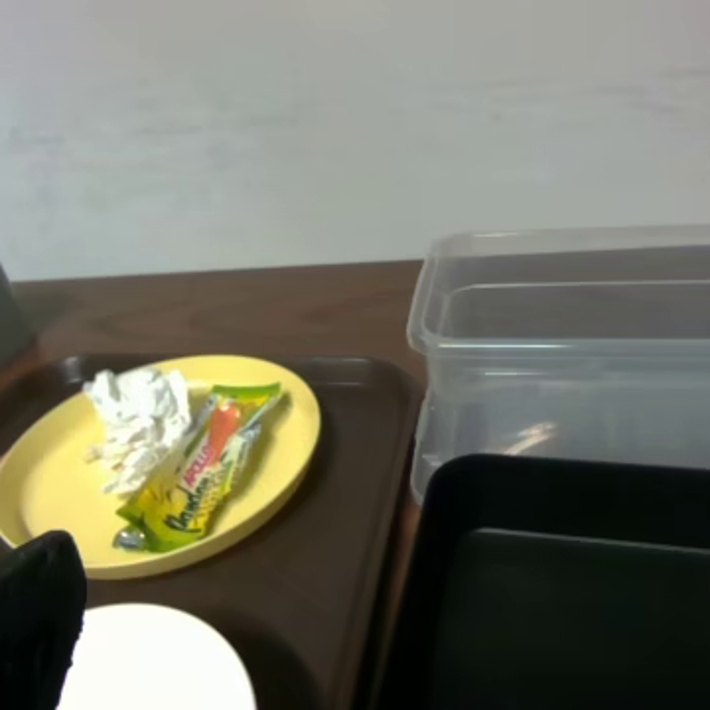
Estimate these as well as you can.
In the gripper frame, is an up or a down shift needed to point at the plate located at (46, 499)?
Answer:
down
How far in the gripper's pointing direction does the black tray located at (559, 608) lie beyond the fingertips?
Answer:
133 millimetres
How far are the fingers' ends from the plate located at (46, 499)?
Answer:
327 millimetres
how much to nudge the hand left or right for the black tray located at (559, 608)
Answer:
74 millimetres right
